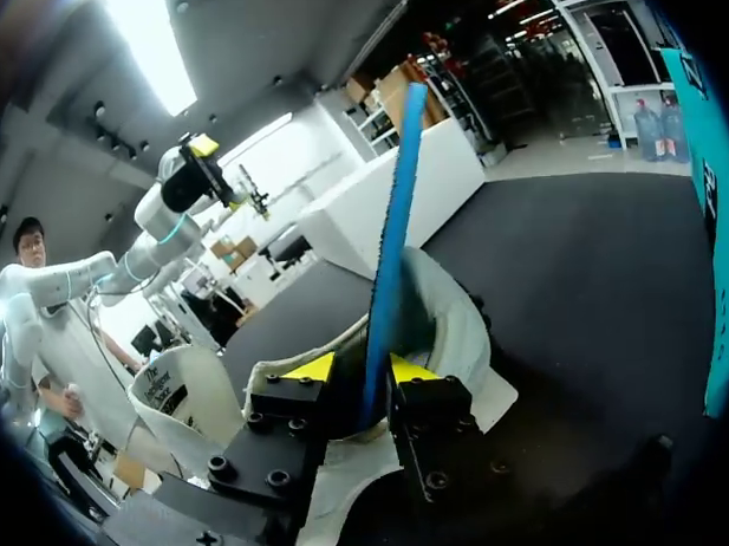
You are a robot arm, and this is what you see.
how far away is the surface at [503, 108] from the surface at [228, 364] 451.3 centimeters
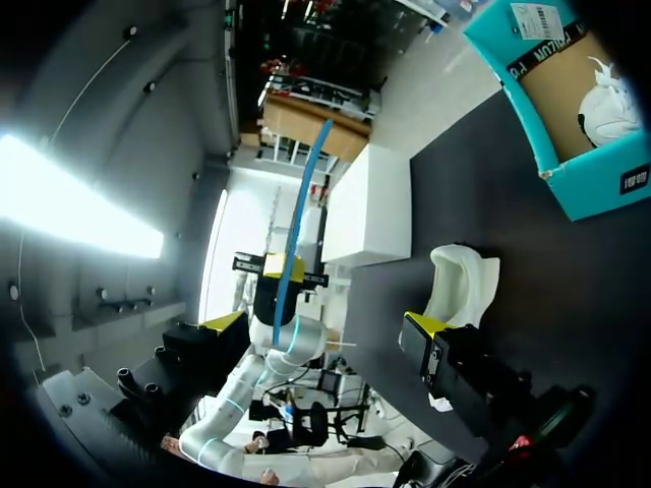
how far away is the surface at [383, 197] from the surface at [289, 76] 322.7 centimeters
